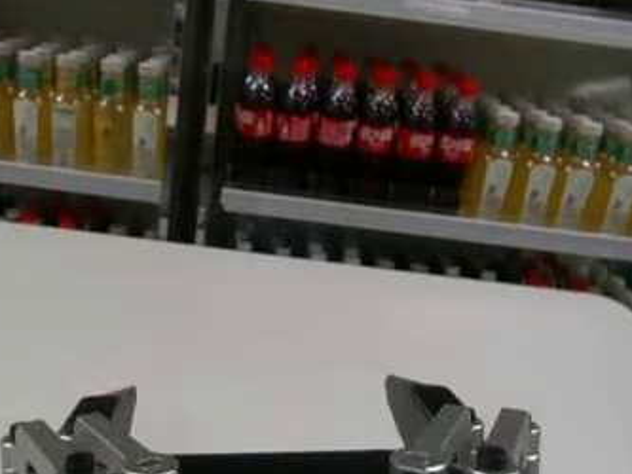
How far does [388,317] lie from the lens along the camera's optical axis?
0.550m

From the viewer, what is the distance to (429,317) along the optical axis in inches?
22.24

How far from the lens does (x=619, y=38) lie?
1.073 meters

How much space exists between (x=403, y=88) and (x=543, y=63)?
42.7 centimetres

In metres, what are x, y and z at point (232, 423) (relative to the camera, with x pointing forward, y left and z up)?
(0.374, 0.051, -0.113)

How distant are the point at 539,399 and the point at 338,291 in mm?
194

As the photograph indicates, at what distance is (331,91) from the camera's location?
1.098m

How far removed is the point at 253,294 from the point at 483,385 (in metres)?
0.200

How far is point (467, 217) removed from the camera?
116.3cm

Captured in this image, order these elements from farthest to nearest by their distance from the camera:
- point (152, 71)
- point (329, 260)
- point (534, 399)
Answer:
1. point (329, 260)
2. point (152, 71)
3. point (534, 399)

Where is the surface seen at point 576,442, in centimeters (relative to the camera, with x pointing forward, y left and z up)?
(42.4, -16.8, -13.5)

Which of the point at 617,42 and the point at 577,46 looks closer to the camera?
the point at 617,42

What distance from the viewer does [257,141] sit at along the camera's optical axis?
110.1 cm

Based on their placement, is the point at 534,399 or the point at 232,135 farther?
the point at 232,135

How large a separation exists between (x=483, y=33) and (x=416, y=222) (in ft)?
1.584

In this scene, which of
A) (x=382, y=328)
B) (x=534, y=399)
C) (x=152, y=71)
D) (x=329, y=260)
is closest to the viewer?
(x=534, y=399)

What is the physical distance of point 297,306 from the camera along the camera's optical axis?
21.25 inches

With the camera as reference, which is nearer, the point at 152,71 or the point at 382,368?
the point at 382,368

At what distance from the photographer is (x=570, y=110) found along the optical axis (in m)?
1.245

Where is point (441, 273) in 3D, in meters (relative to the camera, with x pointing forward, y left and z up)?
(1.319, -0.251, -0.077)

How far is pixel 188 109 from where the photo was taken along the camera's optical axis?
980mm

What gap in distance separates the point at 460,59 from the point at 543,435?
107.8 cm

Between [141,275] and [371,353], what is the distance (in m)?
0.211
